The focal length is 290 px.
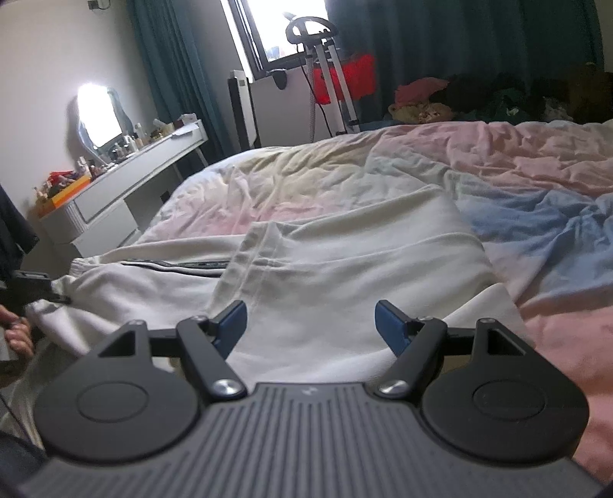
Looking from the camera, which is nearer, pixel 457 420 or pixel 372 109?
pixel 457 420

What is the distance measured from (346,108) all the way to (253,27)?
1.044 metres

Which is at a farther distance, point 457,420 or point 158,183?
point 158,183

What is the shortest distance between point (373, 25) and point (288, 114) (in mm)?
798

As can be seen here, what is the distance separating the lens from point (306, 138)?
1.763 metres

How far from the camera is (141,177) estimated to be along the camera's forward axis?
1.273m

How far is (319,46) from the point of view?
943 millimetres

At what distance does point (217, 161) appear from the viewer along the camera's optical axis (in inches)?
75.23

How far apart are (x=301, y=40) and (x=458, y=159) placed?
33.54 inches

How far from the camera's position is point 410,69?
49.80 inches

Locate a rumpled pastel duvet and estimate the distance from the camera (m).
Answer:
[536, 214], 0.287 m

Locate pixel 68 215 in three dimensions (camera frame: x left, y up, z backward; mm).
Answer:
(1028, 109, -878)

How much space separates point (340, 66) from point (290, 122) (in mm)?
701

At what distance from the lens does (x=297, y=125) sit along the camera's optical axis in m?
1.737

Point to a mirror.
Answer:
(100,119)

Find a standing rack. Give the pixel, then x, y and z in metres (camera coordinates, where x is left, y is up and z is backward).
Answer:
(329, 76), at (-0.072, 0.665, -1.014)

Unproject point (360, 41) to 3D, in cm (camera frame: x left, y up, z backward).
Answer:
(-25.9, 106.7, -123.4)

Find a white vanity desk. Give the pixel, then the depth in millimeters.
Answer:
[127,180], 1191 millimeters

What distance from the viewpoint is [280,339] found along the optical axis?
0.799 ft

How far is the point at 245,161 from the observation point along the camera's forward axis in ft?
2.261

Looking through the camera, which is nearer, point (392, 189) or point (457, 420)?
point (457, 420)
